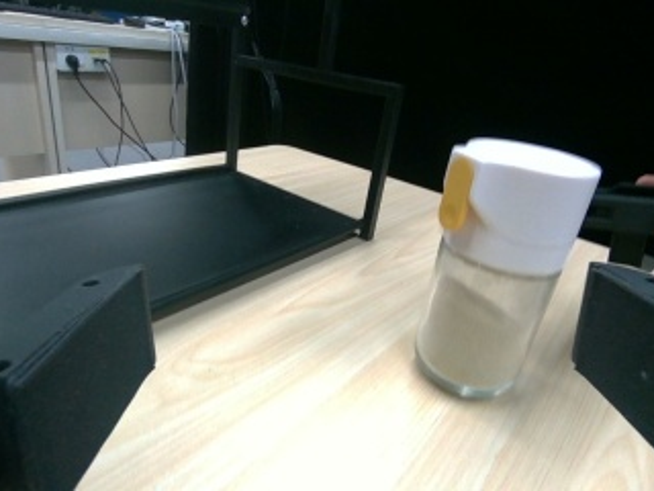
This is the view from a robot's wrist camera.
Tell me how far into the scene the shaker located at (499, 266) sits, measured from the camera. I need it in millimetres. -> ~192 mm
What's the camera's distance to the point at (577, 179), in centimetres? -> ~17.2 cm
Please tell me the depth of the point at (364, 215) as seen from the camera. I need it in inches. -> ~15.5 in
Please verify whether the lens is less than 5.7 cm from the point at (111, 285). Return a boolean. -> false
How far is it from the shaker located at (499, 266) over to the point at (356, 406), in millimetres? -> ~95 mm
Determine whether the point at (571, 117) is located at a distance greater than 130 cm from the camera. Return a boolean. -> false
